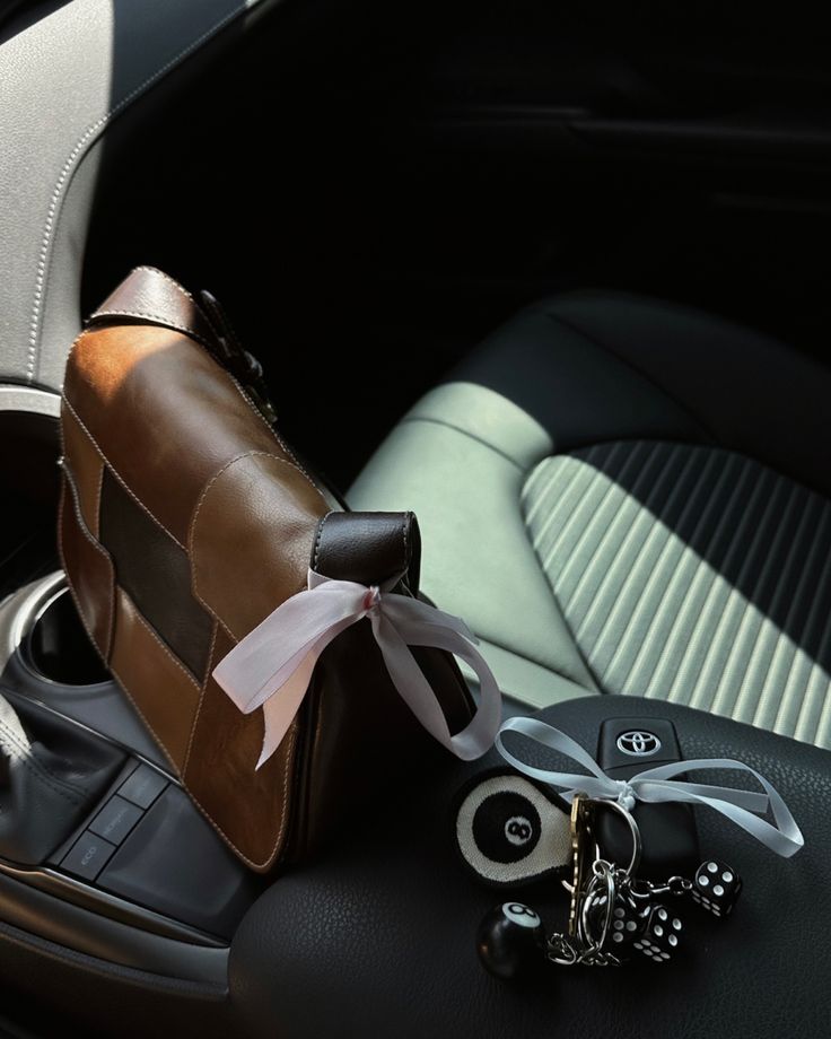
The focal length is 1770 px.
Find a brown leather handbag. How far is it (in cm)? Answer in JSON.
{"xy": [221, 566], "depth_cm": 80.2}
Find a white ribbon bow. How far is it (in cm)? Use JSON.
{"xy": [661, 786], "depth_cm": 77.4}
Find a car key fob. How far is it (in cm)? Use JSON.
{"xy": [650, 819], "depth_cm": 77.6}
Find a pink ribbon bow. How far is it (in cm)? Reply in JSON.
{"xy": [394, 631], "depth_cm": 74.5}
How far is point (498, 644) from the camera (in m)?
1.00
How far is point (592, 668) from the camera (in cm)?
101.5
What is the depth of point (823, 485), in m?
1.15
